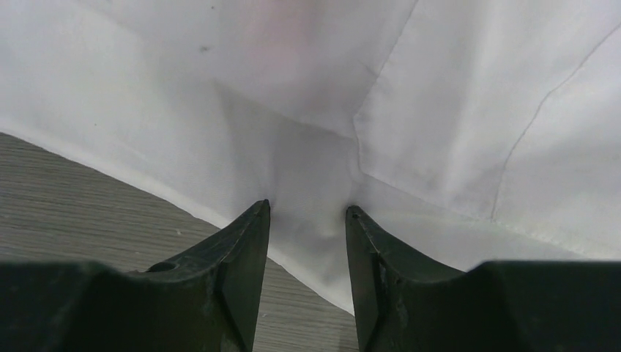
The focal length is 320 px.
Operator: What distance separates the spot at (419, 133) from the camera?
Robot: about 4.9 inches
Operator: Which sits closer to the camera, the spot at (202, 245) or the spot at (445, 192), in this frame?
Robot: the spot at (202, 245)
Operator: What distance separates the spot at (322, 281) from the camera?
Robot: about 6.7 inches
